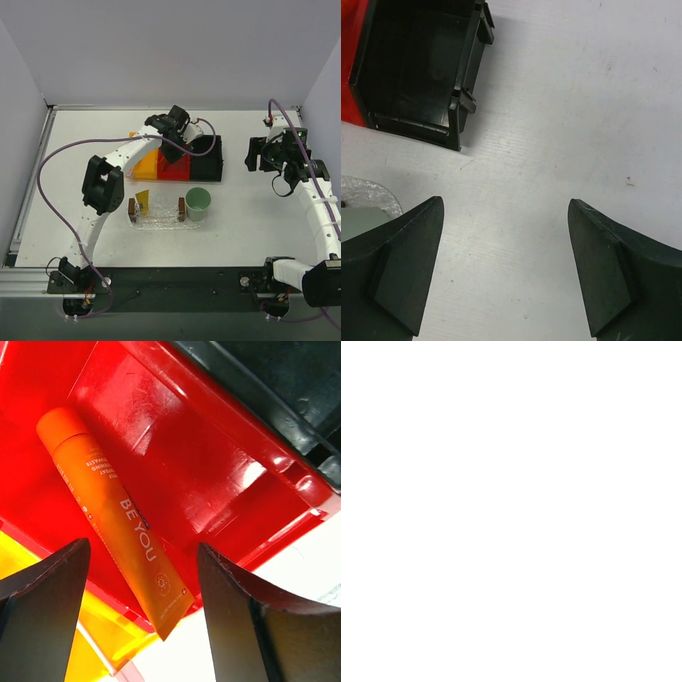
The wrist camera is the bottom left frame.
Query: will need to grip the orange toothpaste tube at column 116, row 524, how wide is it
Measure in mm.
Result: 27
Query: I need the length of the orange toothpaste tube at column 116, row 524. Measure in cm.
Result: 14.8
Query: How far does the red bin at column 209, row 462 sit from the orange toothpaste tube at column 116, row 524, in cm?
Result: 7.5
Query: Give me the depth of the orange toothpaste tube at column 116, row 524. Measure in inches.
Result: 6.3
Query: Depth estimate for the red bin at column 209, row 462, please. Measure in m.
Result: 0.185
